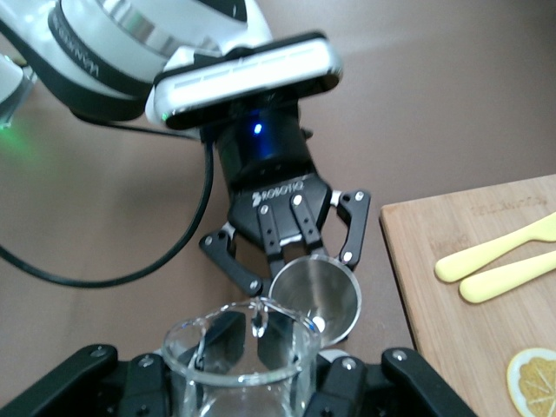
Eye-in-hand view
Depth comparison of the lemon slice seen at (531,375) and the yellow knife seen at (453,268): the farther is the yellow knife.
